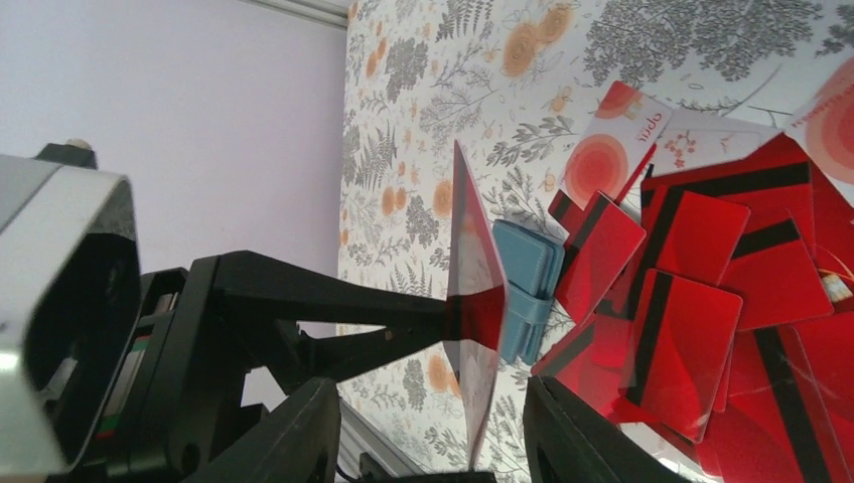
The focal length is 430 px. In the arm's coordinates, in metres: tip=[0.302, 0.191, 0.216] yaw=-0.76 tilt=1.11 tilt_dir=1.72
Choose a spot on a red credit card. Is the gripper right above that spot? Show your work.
Red credit card: at (772, 440)
Going straight down, the gripper lands at: (819, 348)
Gap right in the image: about -0.023 m
Gap up in the image: about -0.045 m
Image right, in the arm's axes = (cos(yaw), sin(yaw)) = (cos(-0.76), sin(-0.76)) = (0.725, -0.689)
Image up, in the arm's axes = (-sin(yaw), cos(yaw)) = (0.689, 0.725)
Move = gap right * image right + gap up * image up = -0.023 * (0.725, -0.689) + (-0.045) * (0.689, 0.725) = (-0.048, -0.017) m
Goal = tip + move = (0.302, 0.191) + (-0.048, -0.017) = (0.254, 0.174) m
Length of the move = sqrt((-0.048)^2 + (-0.017)^2) = 0.051 m
Lined up (within 0.02 m)? 0.051 >= 0.02, so no
